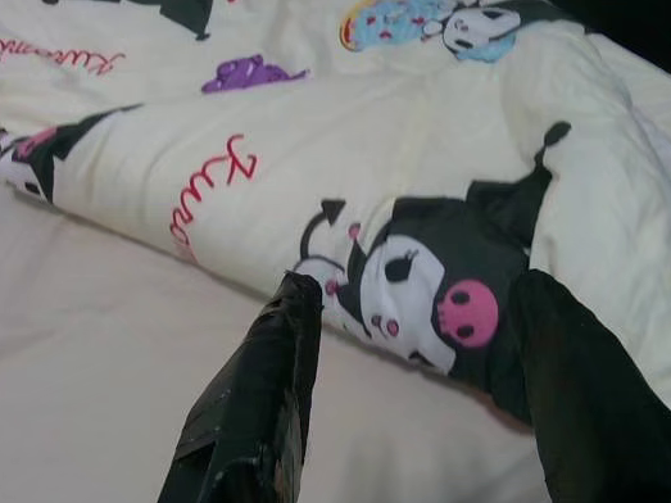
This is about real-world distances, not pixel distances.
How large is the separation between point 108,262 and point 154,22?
34.6 centimetres

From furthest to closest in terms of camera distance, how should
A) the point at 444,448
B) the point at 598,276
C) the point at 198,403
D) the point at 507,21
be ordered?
the point at 507,21 > the point at 444,448 > the point at 598,276 > the point at 198,403

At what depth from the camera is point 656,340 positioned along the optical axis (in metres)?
0.259

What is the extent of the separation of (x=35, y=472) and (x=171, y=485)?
0.397 m

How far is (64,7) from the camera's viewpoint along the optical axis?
0.677 m

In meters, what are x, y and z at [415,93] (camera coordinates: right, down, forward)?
(0.064, -0.128, 0.418)

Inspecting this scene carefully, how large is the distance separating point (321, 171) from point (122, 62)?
1.272 ft

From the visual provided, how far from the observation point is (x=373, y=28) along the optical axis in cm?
59.3

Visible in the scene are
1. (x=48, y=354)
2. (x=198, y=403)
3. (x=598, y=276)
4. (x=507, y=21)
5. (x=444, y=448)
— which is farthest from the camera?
(x=507, y=21)

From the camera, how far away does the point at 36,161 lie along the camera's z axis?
47.5 cm

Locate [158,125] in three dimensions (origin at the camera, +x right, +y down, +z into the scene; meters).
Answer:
(-0.146, -0.104, 0.437)

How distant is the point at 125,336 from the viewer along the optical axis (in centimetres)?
44.2

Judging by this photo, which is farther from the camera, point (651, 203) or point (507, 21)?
point (507, 21)

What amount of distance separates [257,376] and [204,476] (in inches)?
0.59

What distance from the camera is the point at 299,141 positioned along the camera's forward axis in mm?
399

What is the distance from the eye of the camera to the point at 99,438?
393mm

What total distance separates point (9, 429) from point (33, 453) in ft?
0.114

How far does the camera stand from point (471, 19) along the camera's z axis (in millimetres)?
573

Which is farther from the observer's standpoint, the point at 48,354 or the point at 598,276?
the point at 48,354

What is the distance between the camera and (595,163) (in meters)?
0.295

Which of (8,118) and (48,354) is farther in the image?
(8,118)

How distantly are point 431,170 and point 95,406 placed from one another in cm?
30.8

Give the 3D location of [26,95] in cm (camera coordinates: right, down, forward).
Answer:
(-34.1, -17.2, 59.0)
